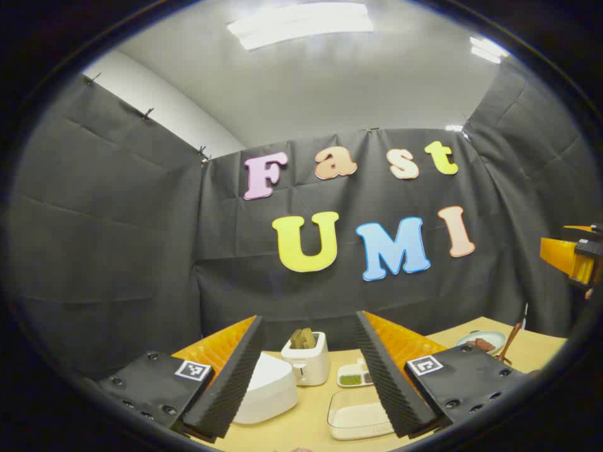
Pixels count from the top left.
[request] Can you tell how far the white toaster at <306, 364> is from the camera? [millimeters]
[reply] Roughly 467 mm from the viewpoint.
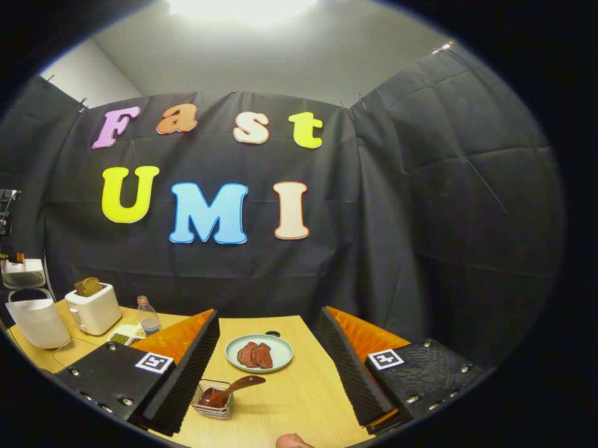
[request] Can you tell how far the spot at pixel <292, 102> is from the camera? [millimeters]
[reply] Roughly 1068 mm from the viewpoint.
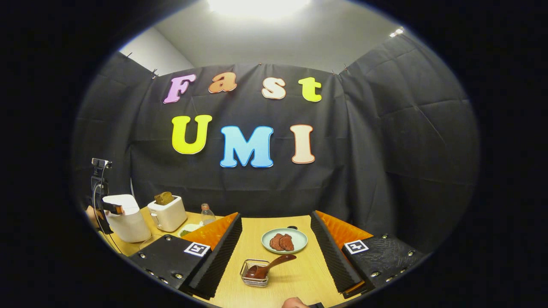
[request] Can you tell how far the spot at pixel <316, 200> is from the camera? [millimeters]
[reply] Roughly 887 mm from the viewpoint.
